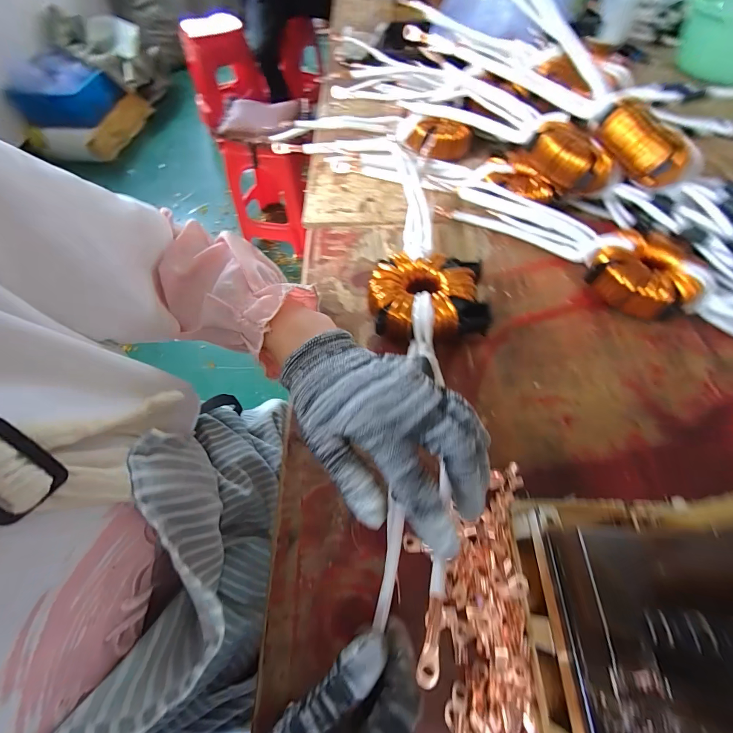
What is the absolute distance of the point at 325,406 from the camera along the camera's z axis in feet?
0.625

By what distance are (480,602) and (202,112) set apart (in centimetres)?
279.0

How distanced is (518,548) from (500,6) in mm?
1036

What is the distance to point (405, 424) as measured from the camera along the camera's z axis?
182 mm

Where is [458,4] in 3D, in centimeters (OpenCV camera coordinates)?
(20.6, -81.3, 75.5)

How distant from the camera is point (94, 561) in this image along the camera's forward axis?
15.8 cm

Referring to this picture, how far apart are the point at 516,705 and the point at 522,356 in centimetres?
29.9

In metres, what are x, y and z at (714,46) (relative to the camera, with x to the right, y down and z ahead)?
(0.951, -0.874, 0.919)

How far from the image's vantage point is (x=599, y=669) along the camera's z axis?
17.6 cm

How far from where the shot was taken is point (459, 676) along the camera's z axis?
0.239 meters

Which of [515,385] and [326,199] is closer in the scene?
[515,385]

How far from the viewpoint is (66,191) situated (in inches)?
7.25

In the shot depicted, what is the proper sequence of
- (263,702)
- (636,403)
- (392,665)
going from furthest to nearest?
1. (636,403)
2. (263,702)
3. (392,665)

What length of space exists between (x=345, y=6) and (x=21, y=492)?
6.124 feet

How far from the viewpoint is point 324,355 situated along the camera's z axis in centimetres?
21.4

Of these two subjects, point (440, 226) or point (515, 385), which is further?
point (440, 226)

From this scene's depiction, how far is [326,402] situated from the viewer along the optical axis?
19.1cm

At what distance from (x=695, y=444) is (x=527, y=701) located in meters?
0.277

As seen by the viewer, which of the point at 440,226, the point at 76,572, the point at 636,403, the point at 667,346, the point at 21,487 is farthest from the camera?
the point at 440,226

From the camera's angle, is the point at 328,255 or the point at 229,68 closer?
the point at 328,255

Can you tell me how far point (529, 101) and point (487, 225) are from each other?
0.615ft

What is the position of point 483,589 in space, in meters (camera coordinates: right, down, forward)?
(0.091, 0.173, 0.261)

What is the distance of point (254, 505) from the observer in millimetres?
346
